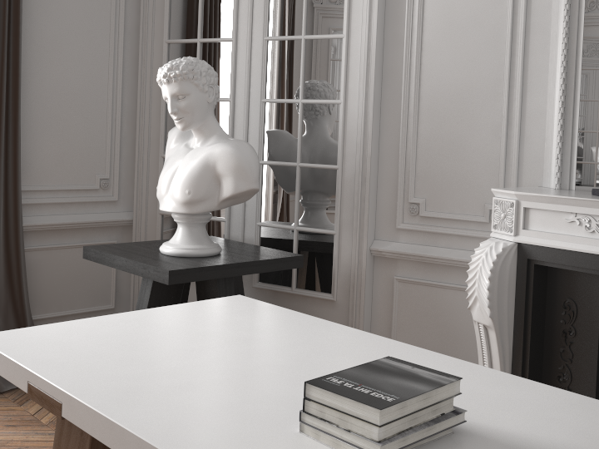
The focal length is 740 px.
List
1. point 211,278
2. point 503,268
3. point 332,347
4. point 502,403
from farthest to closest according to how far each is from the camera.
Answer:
point 211,278 > point 503,268 > point 332,347 > point 502,403

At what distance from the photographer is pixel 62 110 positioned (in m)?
4.18

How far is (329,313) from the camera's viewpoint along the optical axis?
3824 millimetres

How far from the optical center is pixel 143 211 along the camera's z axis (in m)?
4.43

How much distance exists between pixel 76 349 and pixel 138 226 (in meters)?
2.54

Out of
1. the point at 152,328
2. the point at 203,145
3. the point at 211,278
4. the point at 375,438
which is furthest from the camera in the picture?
the point at 203,145

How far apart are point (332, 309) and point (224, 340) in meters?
1.77

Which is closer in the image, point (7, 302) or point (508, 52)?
point (508, 52)

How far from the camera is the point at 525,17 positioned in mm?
3202

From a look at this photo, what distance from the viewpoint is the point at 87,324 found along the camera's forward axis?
221 centimetres

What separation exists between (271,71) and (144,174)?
1059mm

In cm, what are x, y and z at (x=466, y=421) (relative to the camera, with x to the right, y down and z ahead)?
(35, 41, 154)

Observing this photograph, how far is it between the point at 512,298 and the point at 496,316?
98 mm

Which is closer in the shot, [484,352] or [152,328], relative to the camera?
[152,328]

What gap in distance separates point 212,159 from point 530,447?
7.25 ft

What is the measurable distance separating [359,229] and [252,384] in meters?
2.00

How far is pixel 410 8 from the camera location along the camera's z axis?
11.5 ft

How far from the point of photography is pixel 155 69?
4317 mm

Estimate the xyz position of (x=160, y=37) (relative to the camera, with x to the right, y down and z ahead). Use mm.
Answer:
(-811, -1098, 4280)

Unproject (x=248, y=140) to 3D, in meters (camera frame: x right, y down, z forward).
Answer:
(-0.28, -0.46, 4.01)

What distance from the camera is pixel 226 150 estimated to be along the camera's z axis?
131 inches

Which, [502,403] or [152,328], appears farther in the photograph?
[152,328]

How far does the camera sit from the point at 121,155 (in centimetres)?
446
